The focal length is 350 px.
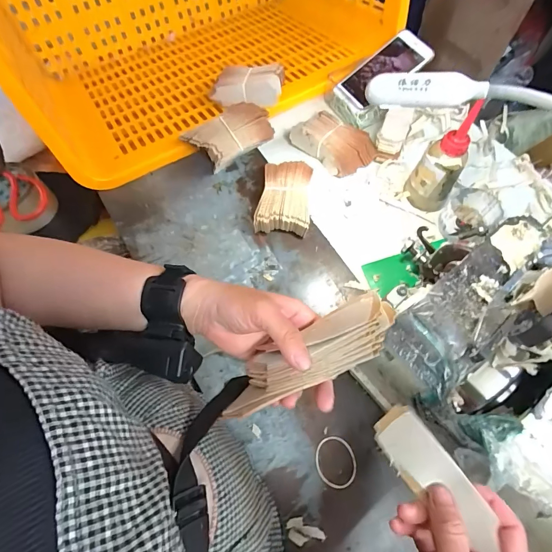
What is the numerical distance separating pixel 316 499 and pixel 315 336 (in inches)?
8.90

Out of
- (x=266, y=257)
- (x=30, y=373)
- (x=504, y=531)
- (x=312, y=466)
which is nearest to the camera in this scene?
(x=30, y=373)

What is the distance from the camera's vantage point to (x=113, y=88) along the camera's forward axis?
2.221 feet

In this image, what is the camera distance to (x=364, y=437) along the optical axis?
16.09 inches

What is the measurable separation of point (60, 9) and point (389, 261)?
2.443 feet

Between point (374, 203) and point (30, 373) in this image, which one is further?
point (374, 203)

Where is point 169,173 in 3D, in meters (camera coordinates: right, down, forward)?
(-0.167, -0.163, 0.557)

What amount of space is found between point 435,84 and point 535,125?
74.7 centimetres

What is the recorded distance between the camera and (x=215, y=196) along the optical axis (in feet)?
1.796

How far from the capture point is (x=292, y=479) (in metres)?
0.393

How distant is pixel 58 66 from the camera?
2.324 ft

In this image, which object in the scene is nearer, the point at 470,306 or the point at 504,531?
the point at 504,531

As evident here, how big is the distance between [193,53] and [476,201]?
604mm

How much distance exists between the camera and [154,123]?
23.51 inches

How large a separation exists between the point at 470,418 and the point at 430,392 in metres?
0.038

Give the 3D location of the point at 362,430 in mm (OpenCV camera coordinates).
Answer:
(104, 184, 412)

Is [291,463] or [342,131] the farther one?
[342,131]

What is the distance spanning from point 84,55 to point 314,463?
84.1 centimetres

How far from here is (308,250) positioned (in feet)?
1.656

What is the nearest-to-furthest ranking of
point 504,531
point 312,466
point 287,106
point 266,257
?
point 504,531
point 312,466
point 266,257
point 287,106

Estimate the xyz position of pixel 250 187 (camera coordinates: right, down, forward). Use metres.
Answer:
(-0.039, -0.138, 0.547)

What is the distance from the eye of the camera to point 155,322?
1.028ft

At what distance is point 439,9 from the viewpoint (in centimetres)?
131.8
